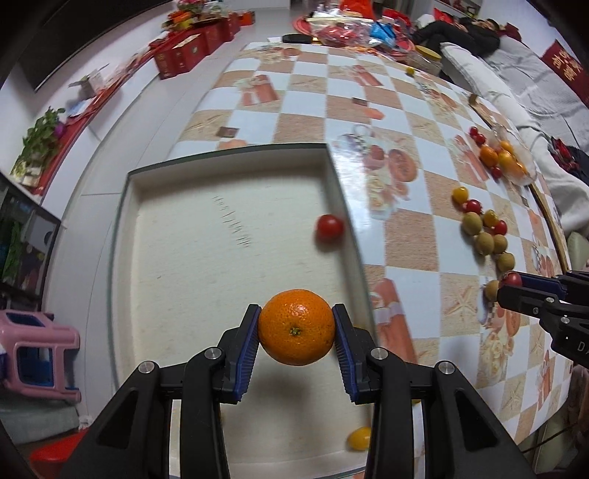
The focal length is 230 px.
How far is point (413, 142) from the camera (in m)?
0.262
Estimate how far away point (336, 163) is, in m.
0.240
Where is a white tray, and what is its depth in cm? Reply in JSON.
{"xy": [215, 233], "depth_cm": 19.8}
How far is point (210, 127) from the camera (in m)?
0.251
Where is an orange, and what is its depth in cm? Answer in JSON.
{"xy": [295, 323], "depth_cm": 9.7}
